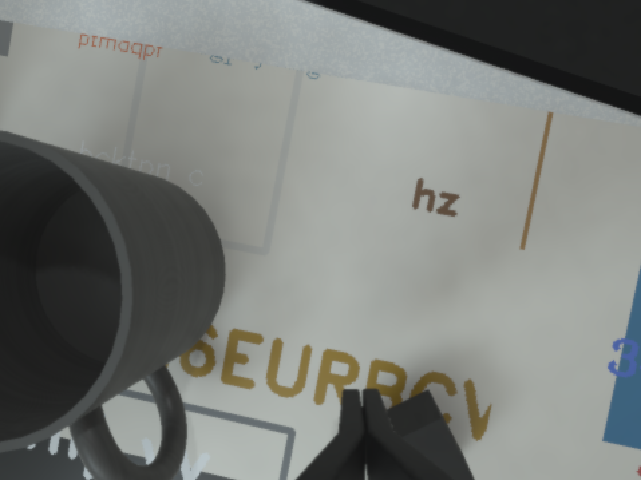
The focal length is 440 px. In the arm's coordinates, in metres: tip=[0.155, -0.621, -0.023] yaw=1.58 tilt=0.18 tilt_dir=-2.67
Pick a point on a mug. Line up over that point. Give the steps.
Mug: pixel (79, 302)
Spot straight below the gripper: (361, 374)
Gap right in the picture ≈ -0.129 m
Gap up in the picture ≈ 0.033 m
Picture right, in the arm's axes = (cos(yaw), sin(yaw)) = (cos(1.58), sin(1.58)) = (-0.009, 1.000)
Picture up, in the arm's axes = (-sin(yaw), cos(yaw)) = (-1.000, -0.009)
Move = gap right · picture right + gap up · picture up = -0.129 · (-0.009, 1.000) + 0.033 · (-1.000, -0.009) = (-0.032, -0.129) m
Target = tip + move = (0.155, -0.621) + (-0.032, -0.129) = (0.123, -0.750) m
Distance to move = √((-0.032)² + (-0.129)²) = 0.133 m
Lined up to begin with (within 0.02 m)? 0.133 ≥ 0.02, so no
